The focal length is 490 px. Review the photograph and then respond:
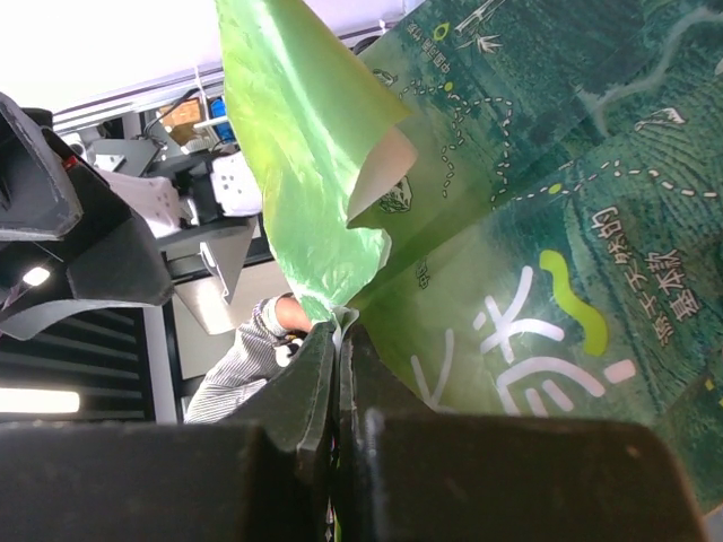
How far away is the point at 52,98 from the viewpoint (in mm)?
712

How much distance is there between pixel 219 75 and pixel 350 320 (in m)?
0.73

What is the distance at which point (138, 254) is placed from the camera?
0.25 meters

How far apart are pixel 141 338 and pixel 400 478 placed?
158.48 inches

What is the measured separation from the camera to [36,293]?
10.27 inches

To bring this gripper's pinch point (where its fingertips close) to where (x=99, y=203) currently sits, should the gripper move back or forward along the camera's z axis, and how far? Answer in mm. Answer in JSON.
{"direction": "forward", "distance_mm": 116}

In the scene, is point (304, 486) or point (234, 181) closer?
point (304, 486)

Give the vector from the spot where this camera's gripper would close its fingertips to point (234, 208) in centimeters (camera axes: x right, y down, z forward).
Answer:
(-12.9, -8.7, 38.6)

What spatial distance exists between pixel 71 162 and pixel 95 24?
1.670ft

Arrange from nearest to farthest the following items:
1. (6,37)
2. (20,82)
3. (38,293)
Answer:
1. (38,293)
2. (6,37)
3. (20,82)

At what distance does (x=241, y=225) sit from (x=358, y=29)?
1.271ft

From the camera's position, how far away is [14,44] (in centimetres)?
61.8

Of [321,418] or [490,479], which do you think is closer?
[490,479]

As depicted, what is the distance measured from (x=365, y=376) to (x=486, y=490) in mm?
64

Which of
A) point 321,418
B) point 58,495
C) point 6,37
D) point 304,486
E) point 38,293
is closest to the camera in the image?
point 58,495

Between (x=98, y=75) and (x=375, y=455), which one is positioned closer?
(x=375, y=455)

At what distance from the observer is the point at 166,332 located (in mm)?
3774

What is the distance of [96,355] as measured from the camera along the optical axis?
308.3 cm

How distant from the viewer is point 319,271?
14.5 cm

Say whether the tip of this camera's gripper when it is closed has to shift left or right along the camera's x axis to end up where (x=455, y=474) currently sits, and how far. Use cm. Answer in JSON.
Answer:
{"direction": "right", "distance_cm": 2.0}

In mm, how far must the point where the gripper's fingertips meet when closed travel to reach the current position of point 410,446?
117

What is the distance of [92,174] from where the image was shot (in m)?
0.26

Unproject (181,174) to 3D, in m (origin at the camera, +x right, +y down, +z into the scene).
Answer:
(-0.214, -0.115, 0.563)

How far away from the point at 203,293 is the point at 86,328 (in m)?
1.01

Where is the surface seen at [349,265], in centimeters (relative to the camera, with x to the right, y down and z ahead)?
(-0.4, -0.1, 13.7)

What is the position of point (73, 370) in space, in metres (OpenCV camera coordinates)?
(-1.732, 0.602, 2.821)

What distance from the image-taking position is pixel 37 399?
232.4 centimetres
